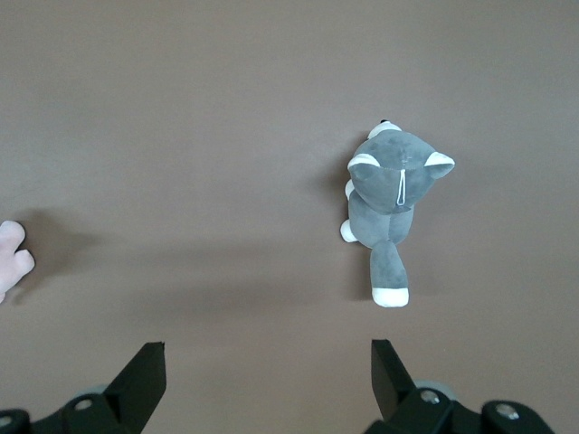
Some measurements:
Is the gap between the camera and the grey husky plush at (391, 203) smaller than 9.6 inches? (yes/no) no
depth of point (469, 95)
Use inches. 23.5 inches
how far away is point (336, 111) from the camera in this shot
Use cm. 59.6 centimeters
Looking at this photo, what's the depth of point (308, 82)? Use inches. 23.3 inches
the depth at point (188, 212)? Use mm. 608 millimeters
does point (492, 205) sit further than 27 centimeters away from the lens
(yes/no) yes
